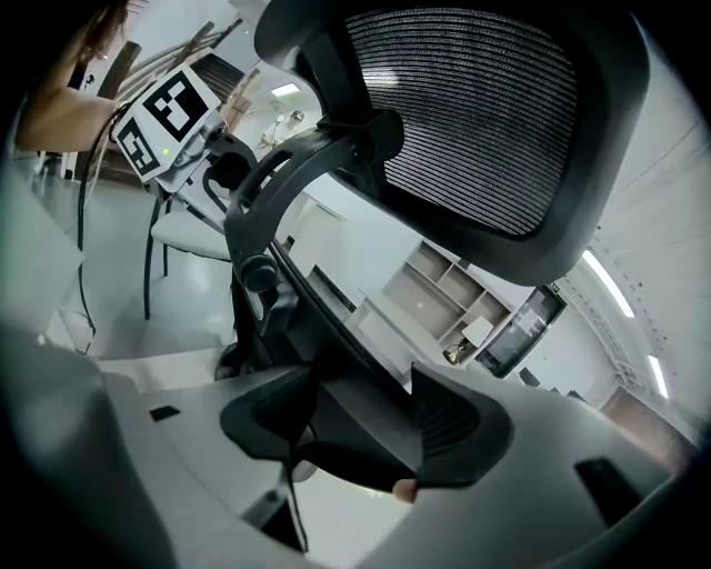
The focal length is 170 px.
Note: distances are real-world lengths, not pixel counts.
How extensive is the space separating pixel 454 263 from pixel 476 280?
0.641 ft

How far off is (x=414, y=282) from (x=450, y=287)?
0.289 m

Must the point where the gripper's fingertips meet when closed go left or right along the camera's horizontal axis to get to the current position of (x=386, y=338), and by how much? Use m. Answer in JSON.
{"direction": "right", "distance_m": 0.241}

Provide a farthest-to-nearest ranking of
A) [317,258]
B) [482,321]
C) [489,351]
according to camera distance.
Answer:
1. [489,351]
2. [317,258]
3. [482,321]

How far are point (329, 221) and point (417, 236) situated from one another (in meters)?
0.771

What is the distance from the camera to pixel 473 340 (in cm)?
93.3

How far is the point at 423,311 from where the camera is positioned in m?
1.326

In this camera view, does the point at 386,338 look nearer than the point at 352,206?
Yes

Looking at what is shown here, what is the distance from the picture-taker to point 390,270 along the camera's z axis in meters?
1.451

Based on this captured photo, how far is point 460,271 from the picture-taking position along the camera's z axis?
3.830 ft

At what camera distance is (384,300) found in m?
1.315

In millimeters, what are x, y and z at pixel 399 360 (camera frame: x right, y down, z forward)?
(344, 661, 1349)

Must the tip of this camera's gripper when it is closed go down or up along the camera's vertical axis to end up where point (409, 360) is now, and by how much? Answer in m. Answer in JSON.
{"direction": "down", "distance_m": 0.597}

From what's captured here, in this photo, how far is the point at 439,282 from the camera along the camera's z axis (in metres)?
1.219

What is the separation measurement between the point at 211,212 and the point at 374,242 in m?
1.451

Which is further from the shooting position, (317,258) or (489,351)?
(489,351)

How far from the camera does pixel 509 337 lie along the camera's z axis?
2.803 meters

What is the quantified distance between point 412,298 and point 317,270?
111.1 centimetres

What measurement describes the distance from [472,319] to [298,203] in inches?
78.77

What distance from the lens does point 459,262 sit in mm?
1139

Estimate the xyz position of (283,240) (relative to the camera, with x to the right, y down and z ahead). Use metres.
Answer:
(-0.939, -0.537, 1.957)

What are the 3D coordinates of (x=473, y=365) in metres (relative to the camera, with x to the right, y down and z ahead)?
(2.476, 1.761, 3.016)

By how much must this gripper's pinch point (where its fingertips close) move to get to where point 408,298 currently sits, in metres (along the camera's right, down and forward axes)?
(0.423, 0.072, 1.286)

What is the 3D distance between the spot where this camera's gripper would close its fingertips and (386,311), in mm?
1035

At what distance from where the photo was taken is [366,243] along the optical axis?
5.169 feet

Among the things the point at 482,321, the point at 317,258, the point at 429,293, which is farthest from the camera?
the point at 317,258

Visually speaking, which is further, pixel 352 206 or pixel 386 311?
pixel 352 206
